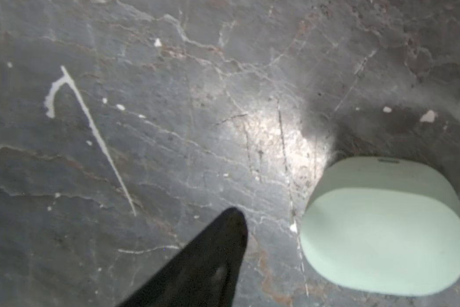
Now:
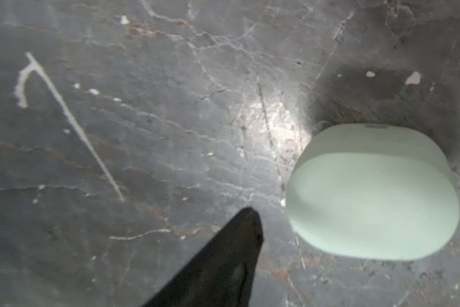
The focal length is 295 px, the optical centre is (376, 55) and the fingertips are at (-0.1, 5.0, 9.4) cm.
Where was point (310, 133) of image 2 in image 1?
[324, 161]
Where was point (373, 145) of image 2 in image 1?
[387, 178]
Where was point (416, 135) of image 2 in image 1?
[428, 170]
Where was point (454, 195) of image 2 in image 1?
out of view
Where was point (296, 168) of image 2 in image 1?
[311, 196]
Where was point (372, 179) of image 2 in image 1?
[384, 213]
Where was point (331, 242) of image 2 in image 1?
[339, 272]
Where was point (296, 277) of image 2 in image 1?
[299, 304]
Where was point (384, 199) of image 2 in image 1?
[395, 233]
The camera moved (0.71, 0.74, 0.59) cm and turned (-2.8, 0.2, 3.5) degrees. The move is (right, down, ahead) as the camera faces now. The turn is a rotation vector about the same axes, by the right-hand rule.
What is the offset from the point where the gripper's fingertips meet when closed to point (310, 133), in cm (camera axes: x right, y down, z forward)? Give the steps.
Same point in image 1: (324, 161)
Lens distortion: small
Without the rotation = (324, 161) rotated by (2.8, -0.2, -3.5) degrees = (330, 148)
Disparity in x = 330 - 310 = 20 px
Pixels from centre = 330 - 376 = -46 px
Depth = (focal length × move right - pixels from centre × move ahead) / disparity = (295 × 0.71 - (-46) × 0.59) / 20 = (209.45 - (-27.14)) / 20 = 236.59 / 20 = 11.8 cm
Right of the camera ≈ -2.6 cm
Down from the camera ≈ 2.9 cm
From the fingertips = (right, down, depth) - fingertips = (-2.6, 2.9, 11.8) - (-0.1, 5.0, 9.4) = (-2.5, -2.1, 2.4) cm
If I closed now, would that point be between the fingertips? no
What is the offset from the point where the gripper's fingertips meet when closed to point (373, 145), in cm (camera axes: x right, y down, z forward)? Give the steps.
Same point in image 1: (387, 178)
Lens distortion: small
Without the rotation = (387, 178) rotated by (2.8, -0.2, -3.5) degrees = (393, 161)
Disparity in x = 393 - 373 = 20 px
Pixels from centre = 393 - 376 = 17 px
Depth = (focal length × move right - pixels from centre × move ahead) / disparity = (295 × 0.71 - 17 × 0.59) / 20 = (209.45 - 10.03) / 20 = 199.42 / 20 = 10.0 cm
Right of the camera ≈ -0.1 cm
Down from the camera ≈ 2.8 cm
From the fingertips = (right, down, depth) - fingertips = (-0.1, 2.8, 10.0) - (-0.1, 5.0, 9.4) = (0.0, -2.2, 0.6) cm
If I closed now, would that point be between the fingertips? maybe
